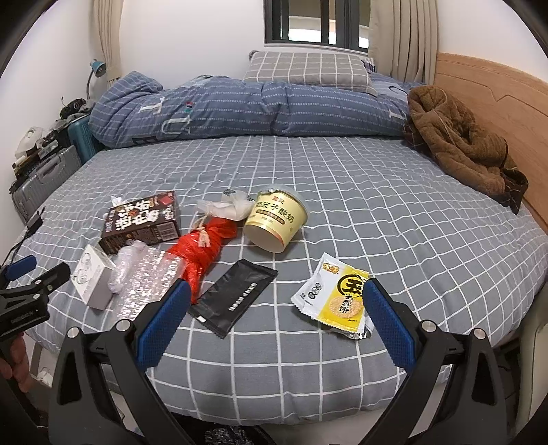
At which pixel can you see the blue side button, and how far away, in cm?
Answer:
not visible
